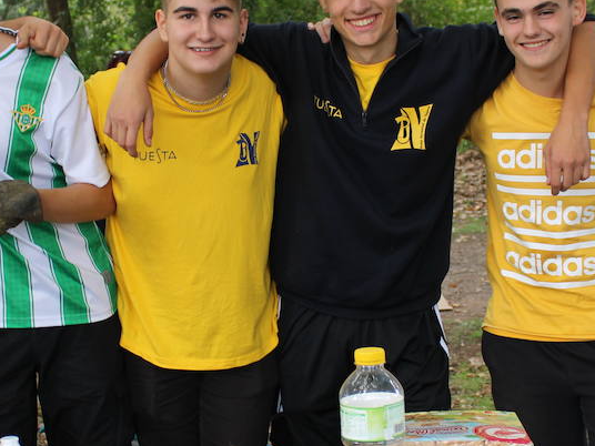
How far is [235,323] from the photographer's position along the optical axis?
353 cm

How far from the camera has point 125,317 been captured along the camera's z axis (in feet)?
11.9

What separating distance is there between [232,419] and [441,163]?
0.98 m

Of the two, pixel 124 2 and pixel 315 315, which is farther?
pixel 124 2

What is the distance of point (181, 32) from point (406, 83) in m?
0.67

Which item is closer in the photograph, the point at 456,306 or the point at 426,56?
the point at 426,56

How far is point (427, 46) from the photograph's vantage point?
3.59 m

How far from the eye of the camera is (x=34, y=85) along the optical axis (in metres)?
3.54

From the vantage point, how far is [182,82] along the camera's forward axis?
3.50 metres

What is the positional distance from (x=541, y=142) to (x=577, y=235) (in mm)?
284

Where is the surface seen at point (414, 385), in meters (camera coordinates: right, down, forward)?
(0.35, 0.48, 3.58)

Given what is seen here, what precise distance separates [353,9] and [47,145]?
98 centimetres

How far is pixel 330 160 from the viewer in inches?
140

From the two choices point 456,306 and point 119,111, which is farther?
point 456,306

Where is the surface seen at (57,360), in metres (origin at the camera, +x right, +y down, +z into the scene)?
(-0.72, 0.41, 3.59)

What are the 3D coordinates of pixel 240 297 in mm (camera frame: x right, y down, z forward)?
(-168, 220, 3529)

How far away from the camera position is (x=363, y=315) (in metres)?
3.52

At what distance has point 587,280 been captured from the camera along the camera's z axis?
3410mm

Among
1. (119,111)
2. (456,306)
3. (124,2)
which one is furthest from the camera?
(124,2)

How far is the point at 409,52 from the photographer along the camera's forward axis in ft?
11.7

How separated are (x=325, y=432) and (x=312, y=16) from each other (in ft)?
42.1

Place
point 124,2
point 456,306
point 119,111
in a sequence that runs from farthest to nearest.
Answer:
point 124,2 > point 456,306 > point 119,111

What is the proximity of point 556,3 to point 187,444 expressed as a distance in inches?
66.7
